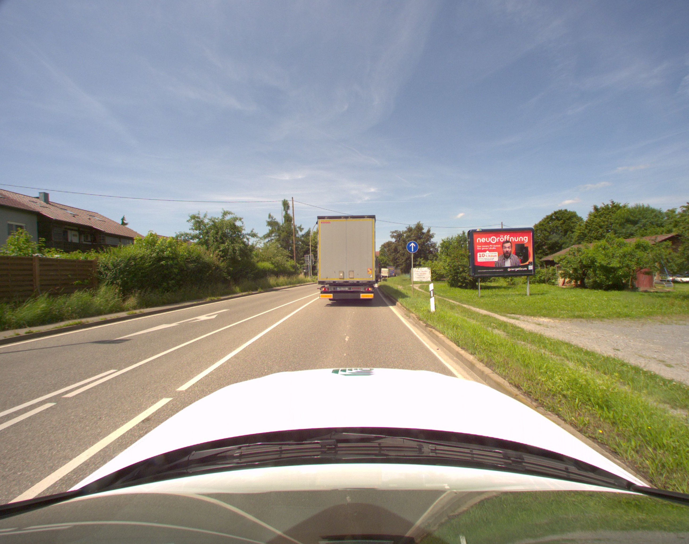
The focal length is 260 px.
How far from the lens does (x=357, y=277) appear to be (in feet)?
37.4

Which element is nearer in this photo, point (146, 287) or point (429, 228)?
point (146, 287)

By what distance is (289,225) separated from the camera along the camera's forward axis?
4553cm

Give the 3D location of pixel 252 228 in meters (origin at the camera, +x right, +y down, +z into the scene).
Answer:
(-7.51, -3.20, 20.02)

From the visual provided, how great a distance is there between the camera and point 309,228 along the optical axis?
152 feet

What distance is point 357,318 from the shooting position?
27.4 ft

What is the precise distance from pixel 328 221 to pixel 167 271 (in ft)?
27.3

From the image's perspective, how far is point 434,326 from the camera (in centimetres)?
621

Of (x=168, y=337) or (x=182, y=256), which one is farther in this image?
(x=182, y=256)

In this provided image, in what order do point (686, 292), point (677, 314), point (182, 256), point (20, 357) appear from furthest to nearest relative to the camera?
1. point (686, 292)
2. point (182, 256)
3. point (677, 314)
4. point (20, 357)

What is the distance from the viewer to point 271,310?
34.4ft

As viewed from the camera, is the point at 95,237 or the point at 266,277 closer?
the point at 266,277

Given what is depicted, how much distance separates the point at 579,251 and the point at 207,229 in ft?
91.0

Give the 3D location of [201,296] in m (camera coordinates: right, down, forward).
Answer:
(-8.46, 1.45, 14.77)

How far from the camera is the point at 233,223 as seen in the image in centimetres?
1974

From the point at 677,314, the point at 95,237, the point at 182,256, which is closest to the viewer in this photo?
the point at 677,314

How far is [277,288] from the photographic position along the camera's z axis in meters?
22.6

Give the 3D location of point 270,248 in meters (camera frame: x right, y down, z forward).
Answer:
(-8.90, -2.45, 29.02)

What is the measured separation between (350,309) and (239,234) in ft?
44.6

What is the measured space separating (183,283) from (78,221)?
23967 mm

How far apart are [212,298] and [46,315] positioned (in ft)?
20.4

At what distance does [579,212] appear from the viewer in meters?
51.7

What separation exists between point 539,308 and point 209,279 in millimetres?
18013
